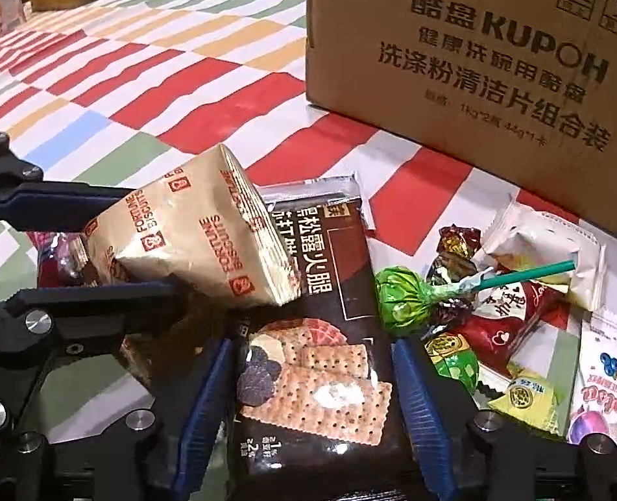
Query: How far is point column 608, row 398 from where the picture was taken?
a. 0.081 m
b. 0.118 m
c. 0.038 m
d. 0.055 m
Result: b
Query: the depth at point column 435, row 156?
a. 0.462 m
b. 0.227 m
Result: b
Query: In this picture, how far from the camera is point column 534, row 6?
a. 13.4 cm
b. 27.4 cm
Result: a
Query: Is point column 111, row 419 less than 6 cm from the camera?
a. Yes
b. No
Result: b
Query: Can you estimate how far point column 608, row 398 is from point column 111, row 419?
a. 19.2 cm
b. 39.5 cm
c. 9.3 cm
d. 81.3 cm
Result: a
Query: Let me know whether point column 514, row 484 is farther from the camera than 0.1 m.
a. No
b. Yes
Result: a
